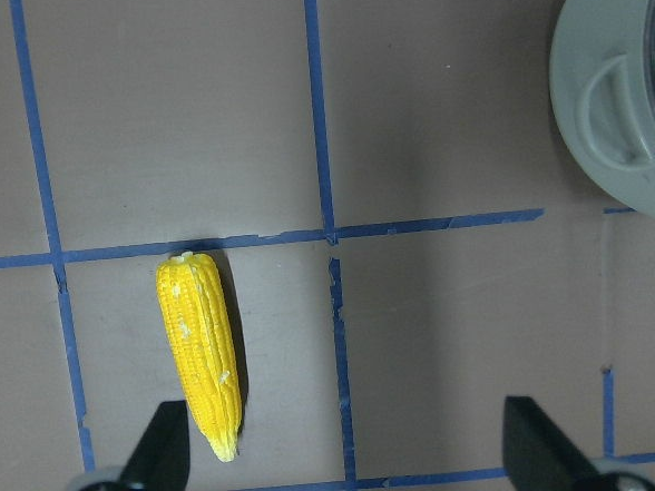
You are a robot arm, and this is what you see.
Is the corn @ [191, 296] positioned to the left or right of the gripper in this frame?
For the corn @ [191, 296], it's left.
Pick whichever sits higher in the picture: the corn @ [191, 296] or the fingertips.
In the picture, the corn @ [191, 296] appears higher than the fingertips.
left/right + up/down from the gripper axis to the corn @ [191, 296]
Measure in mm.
Go 102 millimeters left and 27 millimeters down.
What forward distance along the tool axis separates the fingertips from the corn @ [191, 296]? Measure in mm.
That'd be 246 millimeters.
